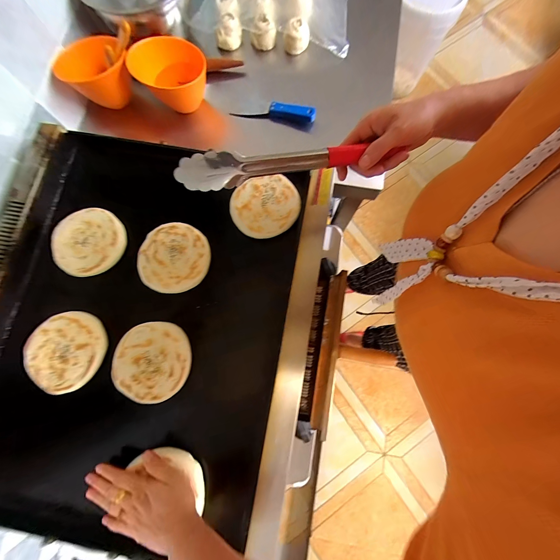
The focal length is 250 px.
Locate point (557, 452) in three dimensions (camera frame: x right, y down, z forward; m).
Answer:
(0.124, 0.077, 0.112)

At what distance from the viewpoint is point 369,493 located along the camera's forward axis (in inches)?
44.50

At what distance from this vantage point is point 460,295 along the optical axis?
0.658 ft

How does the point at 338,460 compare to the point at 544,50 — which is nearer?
the point at 338,460

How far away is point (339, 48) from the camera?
690 mm

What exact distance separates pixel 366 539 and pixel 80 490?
1.152 m

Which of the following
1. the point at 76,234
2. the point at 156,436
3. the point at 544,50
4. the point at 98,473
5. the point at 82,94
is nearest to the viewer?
the point at 98,473

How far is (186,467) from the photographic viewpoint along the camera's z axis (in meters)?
0.385

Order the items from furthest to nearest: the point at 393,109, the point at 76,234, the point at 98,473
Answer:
the point at 76,234
the point at 98,473
the point at 393,109

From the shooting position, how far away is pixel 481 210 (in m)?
0.207

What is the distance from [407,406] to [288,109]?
1331 mm

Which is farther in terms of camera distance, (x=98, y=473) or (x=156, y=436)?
(x=156, y=436)

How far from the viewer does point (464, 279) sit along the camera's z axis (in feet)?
0.649

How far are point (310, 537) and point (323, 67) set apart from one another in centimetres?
184.0

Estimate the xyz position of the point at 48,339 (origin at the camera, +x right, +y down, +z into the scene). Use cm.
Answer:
(-38.9, 9.9, 42.1)

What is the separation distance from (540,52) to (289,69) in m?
2.099

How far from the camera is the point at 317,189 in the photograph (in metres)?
0.459

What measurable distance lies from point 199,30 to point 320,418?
969 millimetres

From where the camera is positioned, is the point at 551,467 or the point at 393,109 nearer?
the point at 551,467

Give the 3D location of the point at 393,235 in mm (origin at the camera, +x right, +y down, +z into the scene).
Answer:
(618, -239, 1358)

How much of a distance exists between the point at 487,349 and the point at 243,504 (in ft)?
1.484

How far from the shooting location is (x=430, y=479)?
111.4 centimetres

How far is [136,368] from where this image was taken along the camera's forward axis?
1.343 ft
